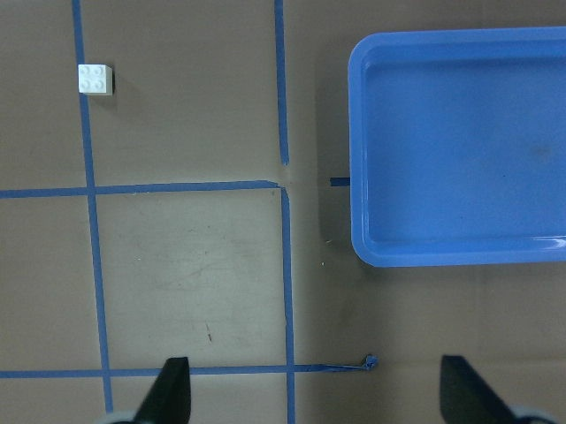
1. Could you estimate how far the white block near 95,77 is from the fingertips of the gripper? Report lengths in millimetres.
447 millimetres
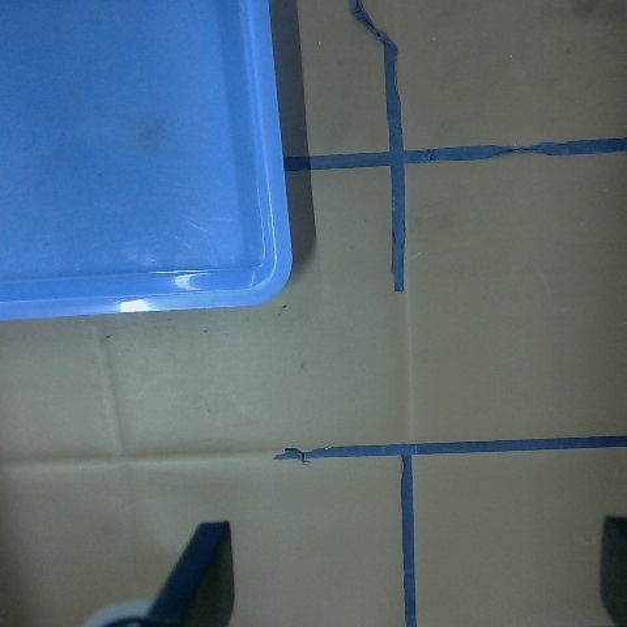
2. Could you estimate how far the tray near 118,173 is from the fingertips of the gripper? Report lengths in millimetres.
391 millimetres
